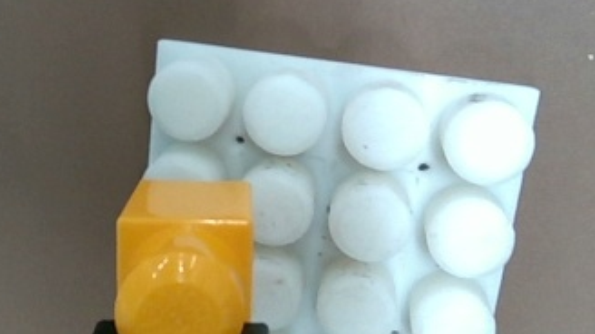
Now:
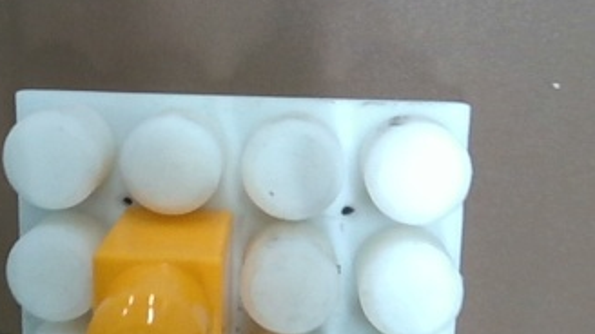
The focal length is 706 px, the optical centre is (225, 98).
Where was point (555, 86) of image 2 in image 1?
[590, 57]
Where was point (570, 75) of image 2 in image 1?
out of view
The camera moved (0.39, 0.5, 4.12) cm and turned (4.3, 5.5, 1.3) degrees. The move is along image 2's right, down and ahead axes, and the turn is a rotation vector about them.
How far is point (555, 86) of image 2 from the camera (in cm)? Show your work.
Match in image 1: (590, 57)
Lens distortion: small
Corrected for the turn = (590, 57) rotated by (-4.3, -5.5, -1.3) degrees = (507, 104)
Disparity in x = 507 - 555 = -48 px
Pixels from centre = 507 - 225 = 282 px
Depth = (focal length * move right - pixels from centre * move ahead) / disparity = (706 * 0.39 - 282 * 4.12) / (-48) = (275.34 - 1161.84) / (-48) = -886.5 / (-48) = 18.5 cm
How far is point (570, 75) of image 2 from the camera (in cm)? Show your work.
Match in image 1: out of view, so can't triangulate
Depth by eye: about 19.0 cm
